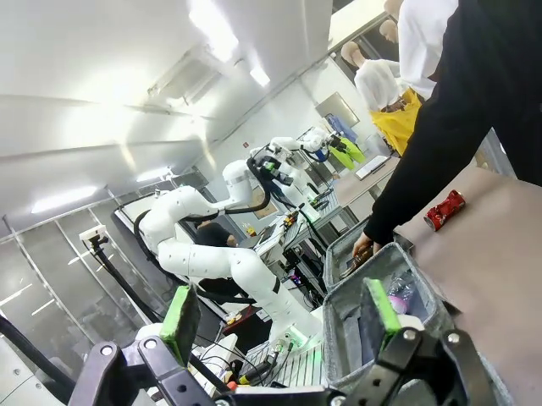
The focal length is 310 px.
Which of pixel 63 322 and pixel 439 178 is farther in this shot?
pixel 63 322

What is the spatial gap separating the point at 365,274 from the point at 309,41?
14.869ft

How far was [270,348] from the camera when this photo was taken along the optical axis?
1045 mm

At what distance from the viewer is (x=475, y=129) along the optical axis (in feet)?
1.816

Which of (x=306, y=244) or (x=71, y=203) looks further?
(x=71, y=203)

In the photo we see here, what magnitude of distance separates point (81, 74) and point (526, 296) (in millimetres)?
2915

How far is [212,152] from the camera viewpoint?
18.356ft

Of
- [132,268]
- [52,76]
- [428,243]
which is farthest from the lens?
[132,268]

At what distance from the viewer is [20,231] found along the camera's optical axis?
262.3cm

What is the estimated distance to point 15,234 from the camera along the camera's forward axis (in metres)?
2.533

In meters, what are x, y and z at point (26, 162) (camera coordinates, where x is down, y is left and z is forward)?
(-0.469, 2.407, 2.322)

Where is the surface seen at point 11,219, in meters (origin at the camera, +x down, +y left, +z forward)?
(0.103, 2.954, 2.604)

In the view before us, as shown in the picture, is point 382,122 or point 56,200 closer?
point 382,122

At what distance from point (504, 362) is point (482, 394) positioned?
390 mm

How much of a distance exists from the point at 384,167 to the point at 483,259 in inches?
82.37

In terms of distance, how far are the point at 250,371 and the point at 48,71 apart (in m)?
2.434

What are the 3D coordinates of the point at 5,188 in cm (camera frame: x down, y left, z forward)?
(-22.5, 269.1, 227.4)

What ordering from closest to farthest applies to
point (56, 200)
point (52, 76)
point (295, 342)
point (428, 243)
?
point (428, 243) < point (295, 342) < point (52, 76) < point (56, 200)

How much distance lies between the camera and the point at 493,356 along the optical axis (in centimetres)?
32.5

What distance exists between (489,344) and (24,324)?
10.676 feet

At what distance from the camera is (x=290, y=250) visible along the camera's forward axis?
2.554 m

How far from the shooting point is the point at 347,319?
0.683 meters

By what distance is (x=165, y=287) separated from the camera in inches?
156.24
